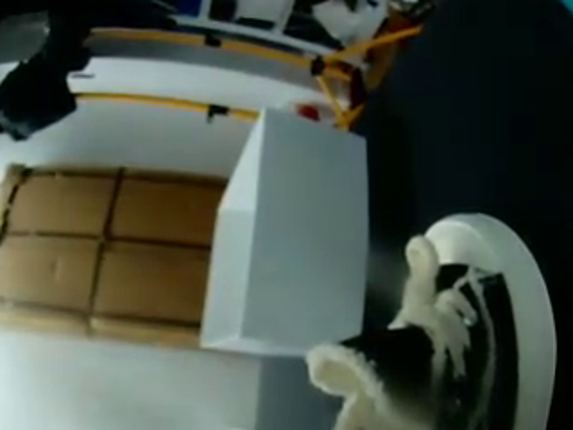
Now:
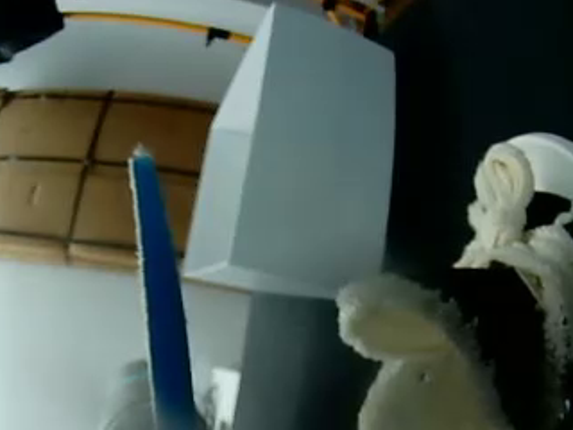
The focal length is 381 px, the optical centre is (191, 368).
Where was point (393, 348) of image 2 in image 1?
[345, 386]
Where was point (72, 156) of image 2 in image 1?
[89, 233]
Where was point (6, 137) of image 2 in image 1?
[25, 213]
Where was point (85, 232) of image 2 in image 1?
[104, 305]
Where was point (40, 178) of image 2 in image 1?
[60, 253]
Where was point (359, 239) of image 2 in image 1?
[342, 306]
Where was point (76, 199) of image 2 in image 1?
[94, 274]
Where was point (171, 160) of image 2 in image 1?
[181, 235]
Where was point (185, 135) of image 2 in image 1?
[193, 210]
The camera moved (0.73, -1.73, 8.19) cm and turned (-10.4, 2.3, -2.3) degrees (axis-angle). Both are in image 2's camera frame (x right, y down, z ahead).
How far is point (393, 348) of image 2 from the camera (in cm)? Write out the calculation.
Same point in image 1: (345, 386)
Lens distortion: too large to triangulate
Depth ≈ 12.7 cm
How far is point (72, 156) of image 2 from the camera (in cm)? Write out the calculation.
Same point in image 1: (89, 233)
Lens distortion: too large to triangulate
Depth ≈ 131.4 cm
